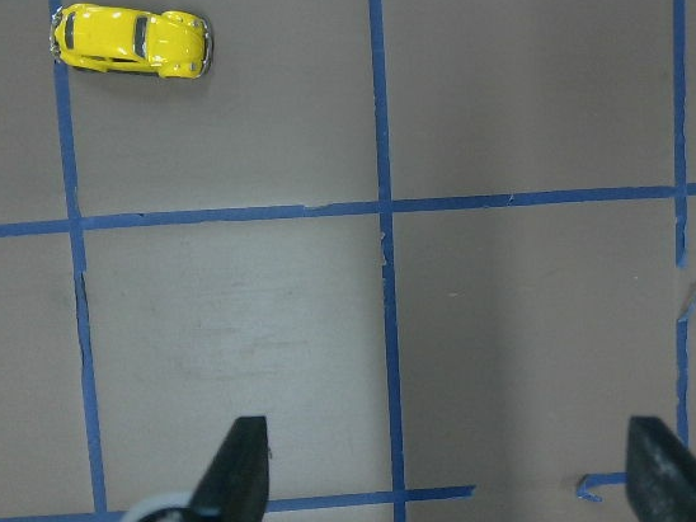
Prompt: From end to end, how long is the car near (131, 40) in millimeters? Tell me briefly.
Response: Best guess, 115mm.

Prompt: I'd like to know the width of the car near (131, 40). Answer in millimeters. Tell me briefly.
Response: Something like 46mm.

